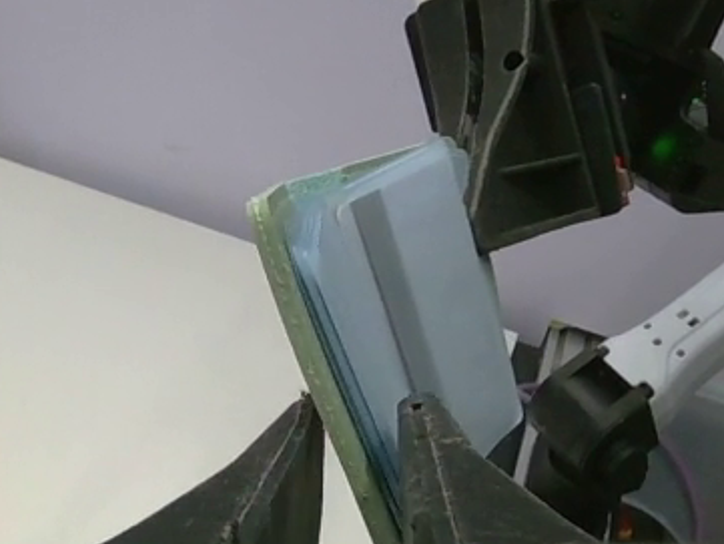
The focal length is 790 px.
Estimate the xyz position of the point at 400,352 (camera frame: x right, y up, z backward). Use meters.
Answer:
(0.010, -0.021, -0.199)

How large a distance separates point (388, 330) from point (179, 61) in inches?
30.52

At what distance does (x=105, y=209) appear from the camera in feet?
3.073

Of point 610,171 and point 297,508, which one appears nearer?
point 297,508

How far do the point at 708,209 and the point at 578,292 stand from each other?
45.1cm

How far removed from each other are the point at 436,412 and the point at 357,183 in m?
0.087

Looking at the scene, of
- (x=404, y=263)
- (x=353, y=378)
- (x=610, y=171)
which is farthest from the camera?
(x=610, y=171)

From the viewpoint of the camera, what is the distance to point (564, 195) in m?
0.296

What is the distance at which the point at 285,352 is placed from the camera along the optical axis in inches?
29.89

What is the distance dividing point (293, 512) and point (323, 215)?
9.2 centimetres

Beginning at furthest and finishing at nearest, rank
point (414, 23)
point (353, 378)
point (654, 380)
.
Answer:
point (654, 380) → point (414, 23) → point (353, 378)

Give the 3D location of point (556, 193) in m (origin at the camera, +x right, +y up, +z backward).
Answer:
(0.073, 0.029, -0.295)

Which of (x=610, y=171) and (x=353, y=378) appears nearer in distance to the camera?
(x=353, y=378)

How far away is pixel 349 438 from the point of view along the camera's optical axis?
0.177 meters

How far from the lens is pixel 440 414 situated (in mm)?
126

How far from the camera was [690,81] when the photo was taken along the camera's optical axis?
373 millimetres

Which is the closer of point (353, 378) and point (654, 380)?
point (353, 378)

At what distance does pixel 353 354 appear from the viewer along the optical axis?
0.600 ft

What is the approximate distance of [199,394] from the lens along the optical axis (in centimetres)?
68.3

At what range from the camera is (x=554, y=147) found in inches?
11.71

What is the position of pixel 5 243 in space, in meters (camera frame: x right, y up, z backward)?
(-0.372, 0.028, -0.832)

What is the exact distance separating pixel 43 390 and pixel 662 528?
529mm

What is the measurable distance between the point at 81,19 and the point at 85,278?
1.042ft
